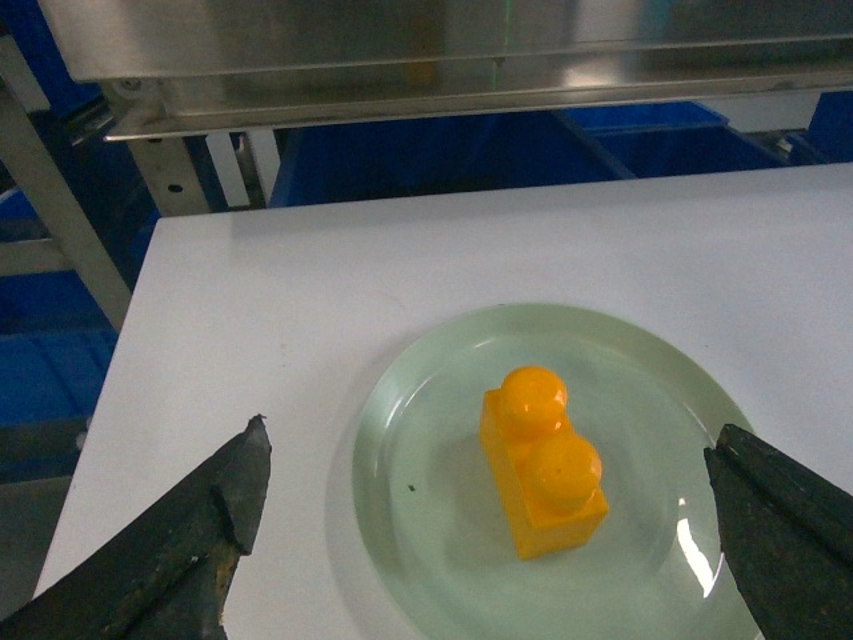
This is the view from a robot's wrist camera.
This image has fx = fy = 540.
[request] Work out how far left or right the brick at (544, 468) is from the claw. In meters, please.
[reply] 0.029 m to the right.
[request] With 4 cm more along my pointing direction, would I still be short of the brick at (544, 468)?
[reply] Yes.
